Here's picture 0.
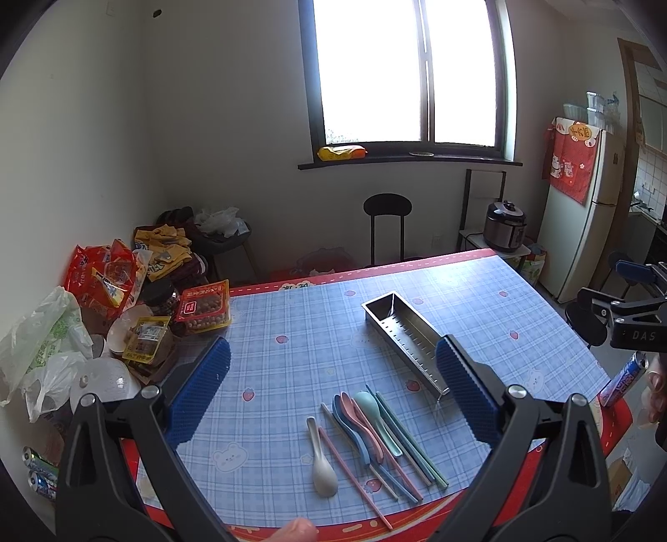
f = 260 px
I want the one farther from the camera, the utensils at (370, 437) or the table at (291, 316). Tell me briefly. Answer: It's the table.
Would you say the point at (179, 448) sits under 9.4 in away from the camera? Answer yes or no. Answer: no
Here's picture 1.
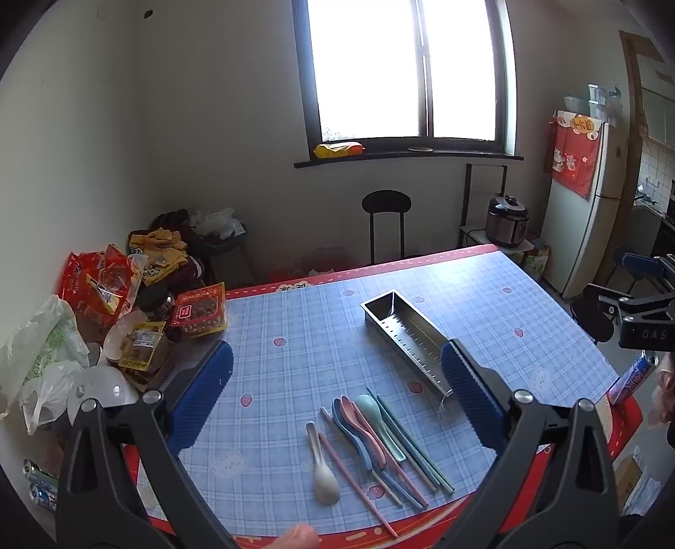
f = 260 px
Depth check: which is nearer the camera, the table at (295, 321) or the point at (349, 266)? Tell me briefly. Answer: the table at (295, 321)
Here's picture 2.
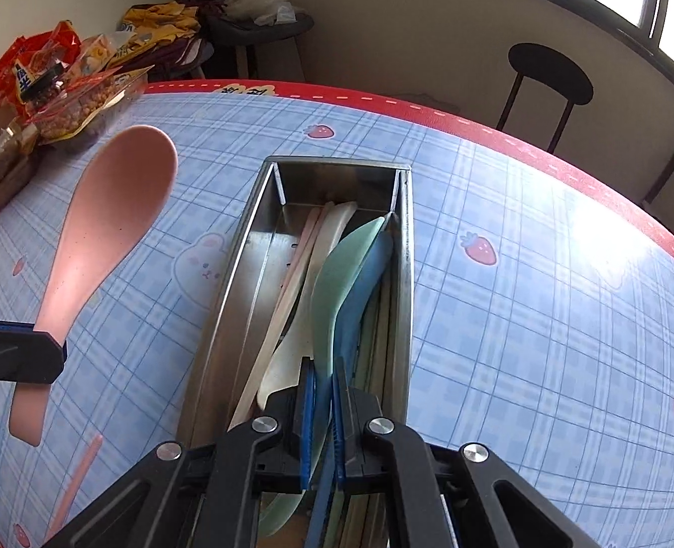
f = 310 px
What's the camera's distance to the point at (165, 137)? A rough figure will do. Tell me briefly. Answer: 4 in, roughly.
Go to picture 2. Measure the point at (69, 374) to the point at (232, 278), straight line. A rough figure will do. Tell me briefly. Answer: That's roughly 7 in.
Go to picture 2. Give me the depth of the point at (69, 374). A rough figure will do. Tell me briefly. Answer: Its depth is about 6 in.
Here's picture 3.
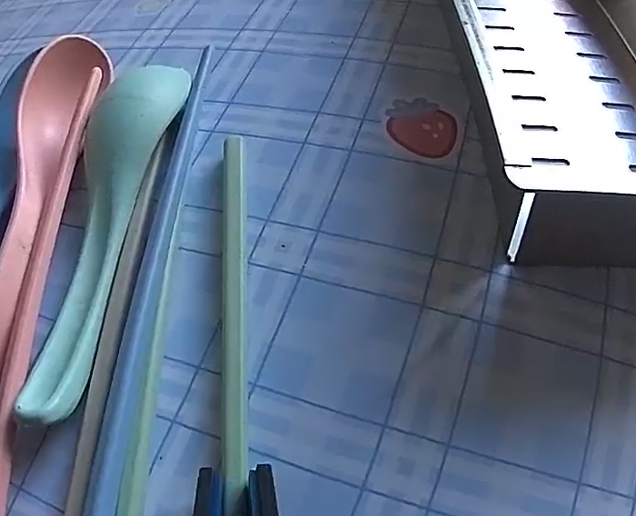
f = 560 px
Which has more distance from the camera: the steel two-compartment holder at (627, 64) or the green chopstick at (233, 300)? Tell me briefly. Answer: The steel two-compartment holder is more distant.
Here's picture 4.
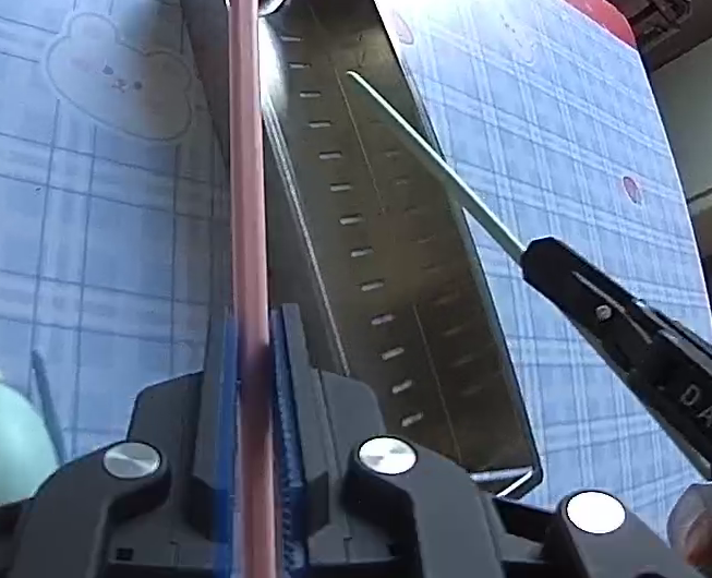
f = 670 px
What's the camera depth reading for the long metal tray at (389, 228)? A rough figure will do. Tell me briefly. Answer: It's about 13 in away.
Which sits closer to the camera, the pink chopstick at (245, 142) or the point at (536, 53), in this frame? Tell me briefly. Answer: Looks like the pink chopstick at (245, 142).
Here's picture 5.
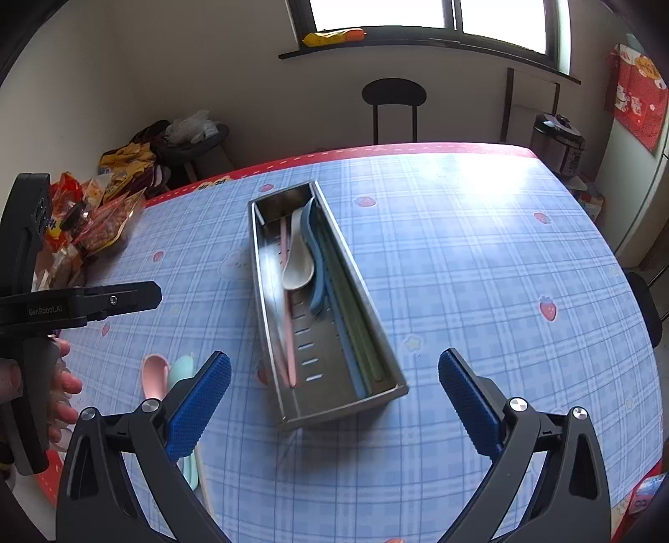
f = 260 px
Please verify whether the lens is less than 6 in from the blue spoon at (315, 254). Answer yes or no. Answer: no
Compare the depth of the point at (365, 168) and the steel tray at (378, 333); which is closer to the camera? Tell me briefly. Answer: I'd say the steel tray at (378, 333).
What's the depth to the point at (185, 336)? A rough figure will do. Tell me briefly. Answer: Somewhere near 11 in.
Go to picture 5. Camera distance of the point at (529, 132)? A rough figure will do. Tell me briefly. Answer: Somewhere near 37 in.
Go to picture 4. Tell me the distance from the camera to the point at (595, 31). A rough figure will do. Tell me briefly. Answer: Roughly 24 in from the viewpoint.
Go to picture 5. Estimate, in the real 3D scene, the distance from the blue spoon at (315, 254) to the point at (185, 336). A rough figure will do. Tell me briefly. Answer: Roughly 7 in.
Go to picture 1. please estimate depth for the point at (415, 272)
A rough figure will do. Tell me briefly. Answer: About 29 in.
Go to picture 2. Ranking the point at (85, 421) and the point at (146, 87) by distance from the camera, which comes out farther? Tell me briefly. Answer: That would be the point at (146, 87).
